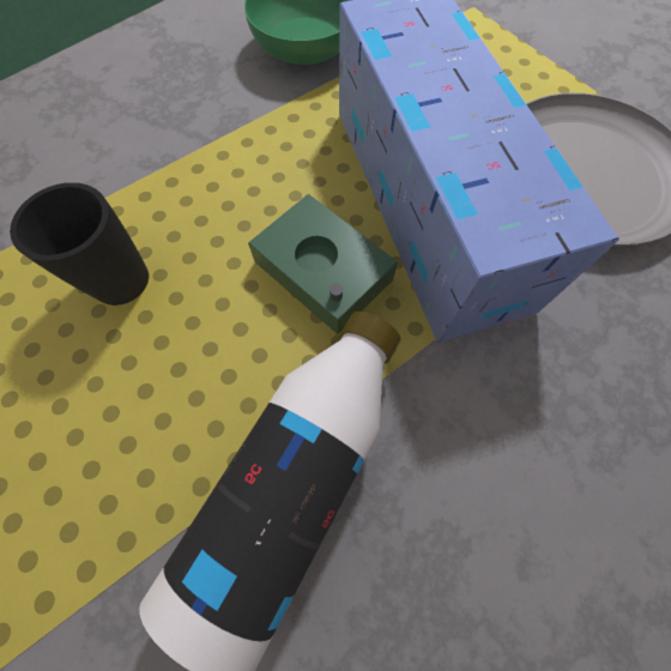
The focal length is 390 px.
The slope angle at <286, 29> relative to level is 1°.
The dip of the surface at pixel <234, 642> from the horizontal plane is 35°.
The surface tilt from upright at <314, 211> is 90°.
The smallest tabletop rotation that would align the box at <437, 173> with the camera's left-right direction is 73°.
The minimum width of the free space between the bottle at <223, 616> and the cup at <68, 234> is 0.11 m.
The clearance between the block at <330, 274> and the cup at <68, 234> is 0.07 m.
